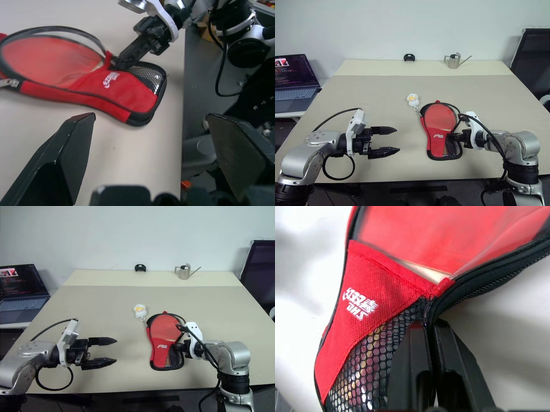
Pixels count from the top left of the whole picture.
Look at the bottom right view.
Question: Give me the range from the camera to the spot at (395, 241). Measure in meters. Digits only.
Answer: 0.129

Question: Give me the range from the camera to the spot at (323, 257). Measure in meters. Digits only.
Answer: 0.209

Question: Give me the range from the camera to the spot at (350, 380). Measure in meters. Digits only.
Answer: 0.099

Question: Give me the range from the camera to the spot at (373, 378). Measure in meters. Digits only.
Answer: 0.090

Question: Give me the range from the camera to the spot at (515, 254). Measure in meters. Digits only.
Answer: 0.074

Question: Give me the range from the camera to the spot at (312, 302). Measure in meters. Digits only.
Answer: 0.204

